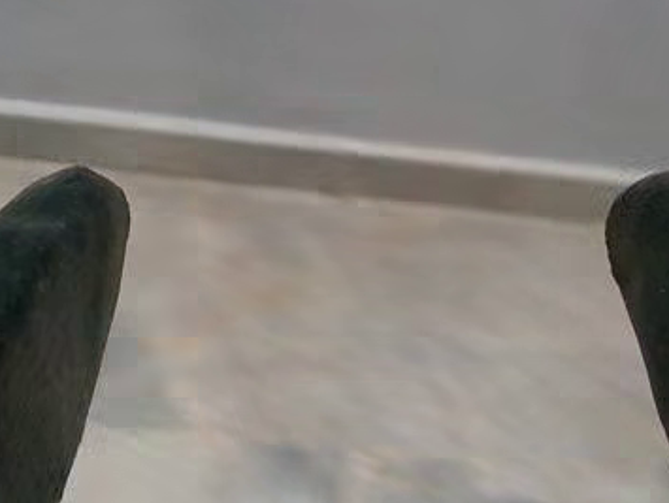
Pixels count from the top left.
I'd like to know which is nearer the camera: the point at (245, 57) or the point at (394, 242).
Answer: point at (245, 57)
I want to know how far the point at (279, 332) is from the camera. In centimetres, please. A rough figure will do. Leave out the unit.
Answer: 80
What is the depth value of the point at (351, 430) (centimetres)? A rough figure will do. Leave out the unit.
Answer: 77
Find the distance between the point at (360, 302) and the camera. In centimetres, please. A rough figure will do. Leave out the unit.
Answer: 82
